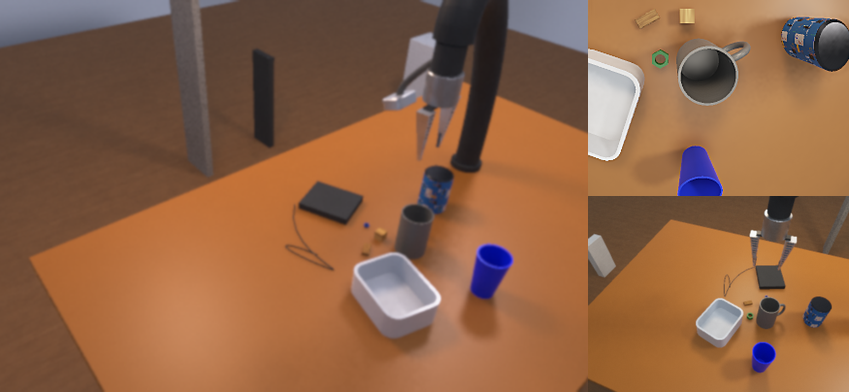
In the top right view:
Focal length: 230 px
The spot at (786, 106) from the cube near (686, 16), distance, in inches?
About 9.9 in apart.
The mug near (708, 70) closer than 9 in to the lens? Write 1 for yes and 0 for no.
0
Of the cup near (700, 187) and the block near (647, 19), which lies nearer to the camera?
Looks like the block.
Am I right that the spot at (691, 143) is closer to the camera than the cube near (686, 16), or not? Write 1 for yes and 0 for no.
0
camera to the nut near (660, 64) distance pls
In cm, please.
About 34.7 cm from the camera.
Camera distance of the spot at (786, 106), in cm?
Close to 43.1 cm.
